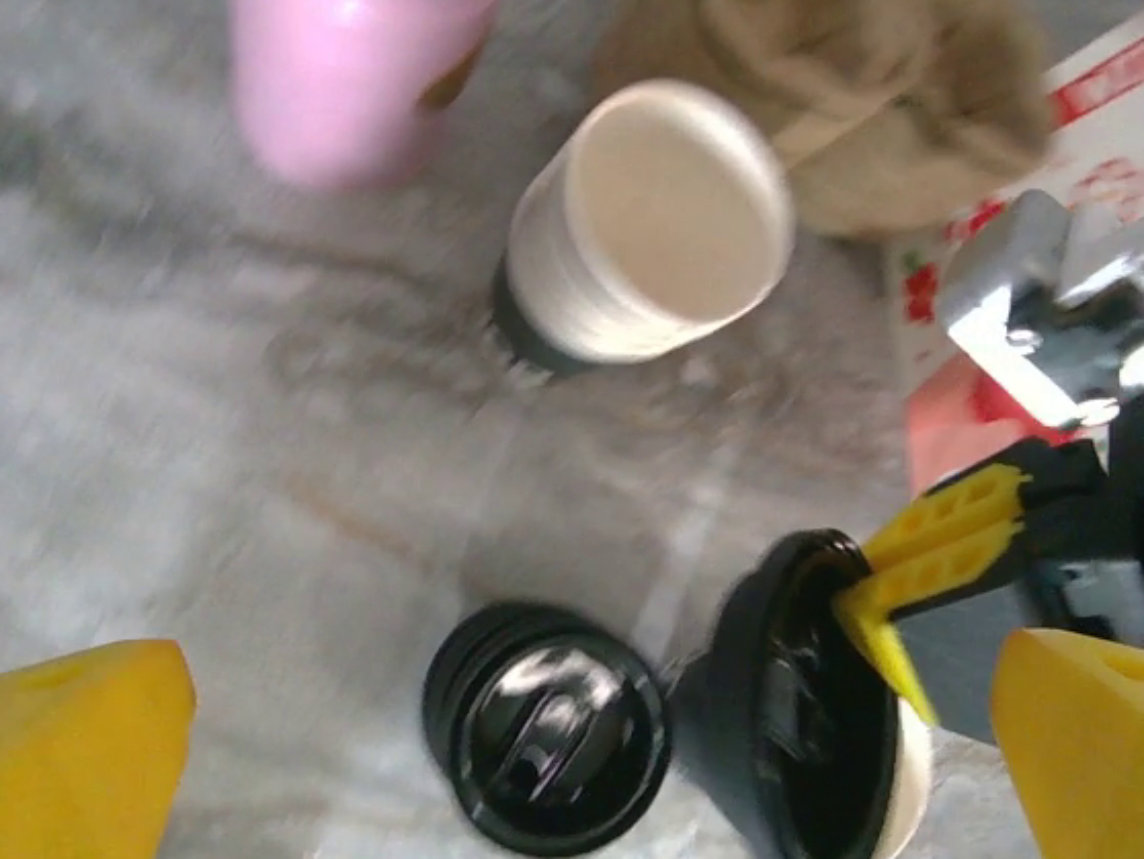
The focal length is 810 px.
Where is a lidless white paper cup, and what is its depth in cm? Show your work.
Position in the image: (655, 228)
Edge pixels: (573, 136), (694, 338)
Span in the image = sqrt((694 - 573)^2 + (338 - 136)^2) = 235 px
Physical span: about 7.9 cm
Distance = focal length * physical span / span in the image = 810 * 7.9 / 235 = 27.2 cm
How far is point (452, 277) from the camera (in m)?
0.412
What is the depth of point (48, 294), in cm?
34.5
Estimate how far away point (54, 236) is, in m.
0.351
